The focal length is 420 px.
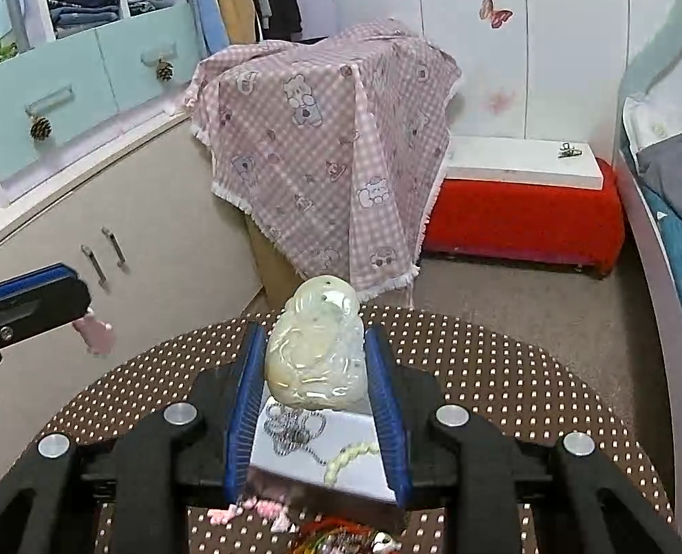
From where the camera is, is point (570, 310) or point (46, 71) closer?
point (46, 71)

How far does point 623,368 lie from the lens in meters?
1.063

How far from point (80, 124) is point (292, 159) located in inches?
21.34

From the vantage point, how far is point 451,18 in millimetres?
1296

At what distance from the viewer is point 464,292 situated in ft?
4.716

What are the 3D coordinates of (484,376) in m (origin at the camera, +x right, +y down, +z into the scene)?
(0.124, 0.087, 0.345)

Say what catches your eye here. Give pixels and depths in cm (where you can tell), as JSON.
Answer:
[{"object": "silver chain", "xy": [293, 432]}, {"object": "pale bead bracelet", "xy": [349, 458]}, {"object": "pale green jade pendant", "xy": [314, 352], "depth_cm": 12.0}, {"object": "pink charm", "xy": [96, 334]}]

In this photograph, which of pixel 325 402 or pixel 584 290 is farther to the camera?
pixel 584 290

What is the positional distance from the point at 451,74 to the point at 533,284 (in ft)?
2.585

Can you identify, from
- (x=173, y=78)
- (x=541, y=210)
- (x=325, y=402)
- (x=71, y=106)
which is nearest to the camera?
(x=325, y=402)

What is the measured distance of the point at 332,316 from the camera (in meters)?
0.127

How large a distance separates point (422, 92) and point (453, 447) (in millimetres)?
1293

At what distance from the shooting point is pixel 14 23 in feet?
1.940

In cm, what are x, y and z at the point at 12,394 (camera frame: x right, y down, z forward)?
(-64.5, 25.9, 63.9)

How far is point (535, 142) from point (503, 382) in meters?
1.384

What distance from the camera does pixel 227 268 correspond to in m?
1.276

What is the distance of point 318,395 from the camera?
0.372 ft

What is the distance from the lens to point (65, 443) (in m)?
0.065
